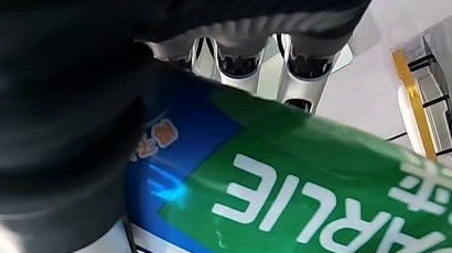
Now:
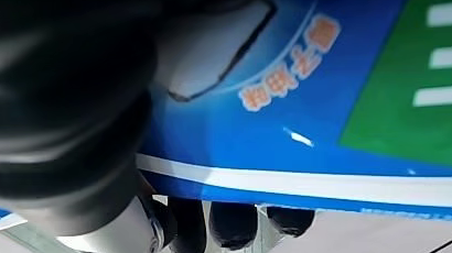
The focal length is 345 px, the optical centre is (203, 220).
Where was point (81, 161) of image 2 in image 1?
on the gripper
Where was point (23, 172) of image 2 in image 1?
on the gripper
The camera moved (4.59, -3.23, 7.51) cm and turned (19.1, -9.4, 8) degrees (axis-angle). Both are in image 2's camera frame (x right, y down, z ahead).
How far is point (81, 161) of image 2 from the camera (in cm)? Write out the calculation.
Same point in image 1: it moves with the camera, so can't triangulate
Depth by eye ≈ 7.3 cm
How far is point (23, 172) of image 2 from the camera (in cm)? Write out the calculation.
Same point in image 1: it moves with the camera, so can't triangulate
Depth by eye ≈ 7.0 cm
